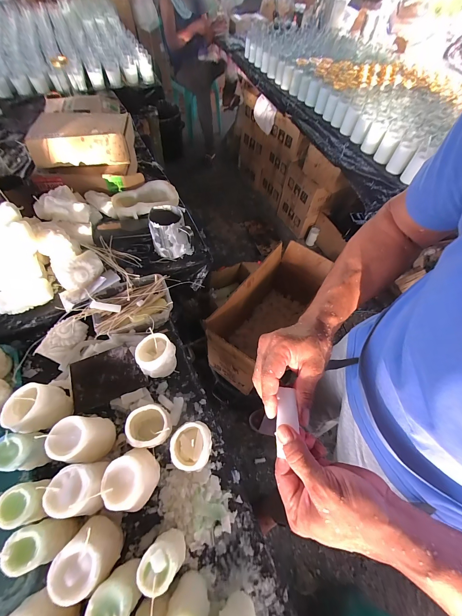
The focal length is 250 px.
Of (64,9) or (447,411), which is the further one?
(64,9)

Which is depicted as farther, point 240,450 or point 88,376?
point 240,450

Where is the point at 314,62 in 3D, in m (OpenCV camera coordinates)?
(0.443, -1.308, 1.335)

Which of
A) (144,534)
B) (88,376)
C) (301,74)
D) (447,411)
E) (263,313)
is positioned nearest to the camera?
(447,411)

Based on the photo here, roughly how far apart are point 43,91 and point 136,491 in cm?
154.1

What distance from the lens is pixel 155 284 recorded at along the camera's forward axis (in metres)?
0.594

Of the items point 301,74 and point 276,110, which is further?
point 276,110

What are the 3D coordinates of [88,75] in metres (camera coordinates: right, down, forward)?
(-0.614, -1.006, 1.083)

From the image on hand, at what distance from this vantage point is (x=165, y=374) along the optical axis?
0.539 metres

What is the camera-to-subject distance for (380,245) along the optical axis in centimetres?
36.3

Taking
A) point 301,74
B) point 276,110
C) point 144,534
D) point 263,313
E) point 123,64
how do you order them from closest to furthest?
point 144,534 → point 263,313 → point 123,64 → point 301,74 → point 276,110

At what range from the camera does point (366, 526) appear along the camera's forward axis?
0.208 meters

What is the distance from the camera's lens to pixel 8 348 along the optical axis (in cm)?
53.9

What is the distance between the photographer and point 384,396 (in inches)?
11.23

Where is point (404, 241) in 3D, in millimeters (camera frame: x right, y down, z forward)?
(251, -96, 364)

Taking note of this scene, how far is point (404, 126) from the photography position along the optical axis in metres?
1.025

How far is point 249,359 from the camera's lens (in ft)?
2.059

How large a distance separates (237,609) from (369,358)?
1.281ft

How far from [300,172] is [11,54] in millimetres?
1423

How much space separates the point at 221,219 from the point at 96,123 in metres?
1.206

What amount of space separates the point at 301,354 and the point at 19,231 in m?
0.598

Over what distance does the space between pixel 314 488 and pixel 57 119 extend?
3.444 ft

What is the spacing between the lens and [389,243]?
36.1cm
